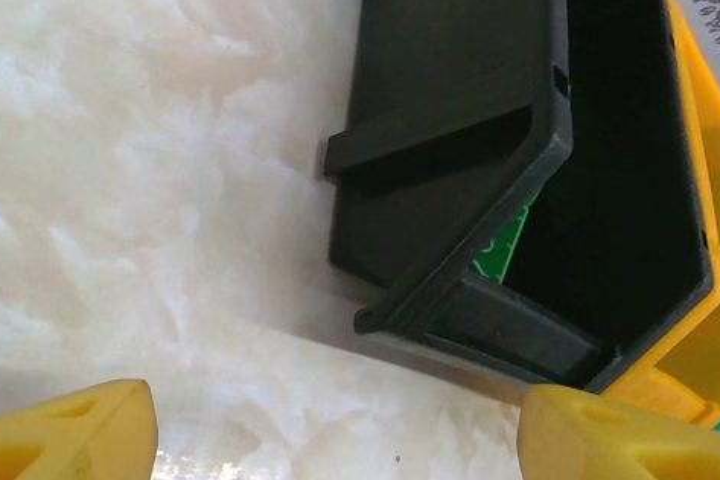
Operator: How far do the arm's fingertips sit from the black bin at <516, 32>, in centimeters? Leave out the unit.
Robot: 11.0
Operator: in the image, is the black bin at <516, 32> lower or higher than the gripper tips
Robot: higher
